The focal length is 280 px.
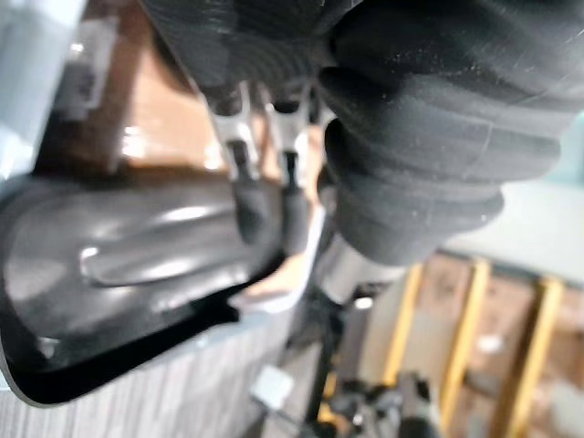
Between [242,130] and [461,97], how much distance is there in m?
0.08

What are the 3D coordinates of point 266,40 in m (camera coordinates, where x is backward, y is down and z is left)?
(-0.067, -0.045, 0.008)

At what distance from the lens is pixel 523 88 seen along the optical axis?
0.07 meters

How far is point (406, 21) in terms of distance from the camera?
0.228 feet

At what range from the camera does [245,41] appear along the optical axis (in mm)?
68

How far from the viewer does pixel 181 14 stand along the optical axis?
0.06 m

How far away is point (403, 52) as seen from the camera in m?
0.07

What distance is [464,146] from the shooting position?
0.09 meters

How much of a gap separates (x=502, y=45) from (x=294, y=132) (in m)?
0.08

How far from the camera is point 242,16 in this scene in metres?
0.06

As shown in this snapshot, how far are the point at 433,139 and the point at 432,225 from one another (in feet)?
0.13

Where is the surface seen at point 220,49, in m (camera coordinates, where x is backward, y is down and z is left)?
(-0.073, -0.047, 0.021)

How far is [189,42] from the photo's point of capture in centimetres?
7.1

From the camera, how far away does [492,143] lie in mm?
88

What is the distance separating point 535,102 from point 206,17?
8.9 centimetres

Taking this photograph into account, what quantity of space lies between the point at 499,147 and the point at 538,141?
0.048 feet

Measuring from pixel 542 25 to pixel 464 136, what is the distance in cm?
3.4

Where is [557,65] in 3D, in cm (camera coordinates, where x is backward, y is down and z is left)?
(-6.2, -3.7, -5.8)
